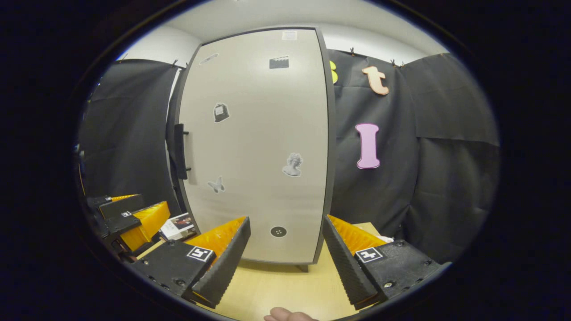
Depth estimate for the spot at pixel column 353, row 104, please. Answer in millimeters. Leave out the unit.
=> 726
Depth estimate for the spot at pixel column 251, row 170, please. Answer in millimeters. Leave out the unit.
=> 297
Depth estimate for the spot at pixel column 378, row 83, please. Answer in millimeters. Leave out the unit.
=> 647
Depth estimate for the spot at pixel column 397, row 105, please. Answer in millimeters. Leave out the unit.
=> 652
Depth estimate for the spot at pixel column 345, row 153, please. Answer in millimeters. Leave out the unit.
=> 802
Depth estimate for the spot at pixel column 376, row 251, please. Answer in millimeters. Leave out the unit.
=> 63
